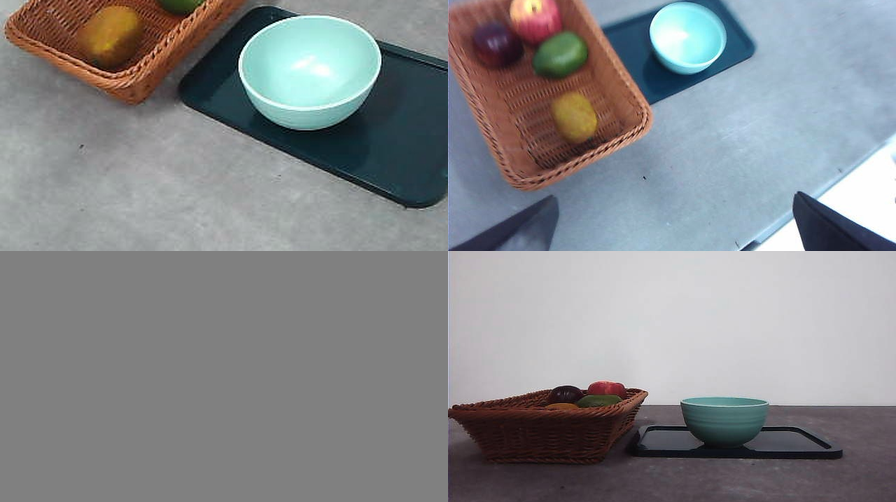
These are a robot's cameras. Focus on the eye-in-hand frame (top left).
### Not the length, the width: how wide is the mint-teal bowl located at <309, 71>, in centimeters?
12.2cm wide.

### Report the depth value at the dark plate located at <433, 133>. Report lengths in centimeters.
I'd say 47.2cm.

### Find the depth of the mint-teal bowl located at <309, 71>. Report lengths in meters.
Approximately 0.532m.

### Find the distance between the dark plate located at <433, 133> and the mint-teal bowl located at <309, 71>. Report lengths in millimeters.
Around 126mm.

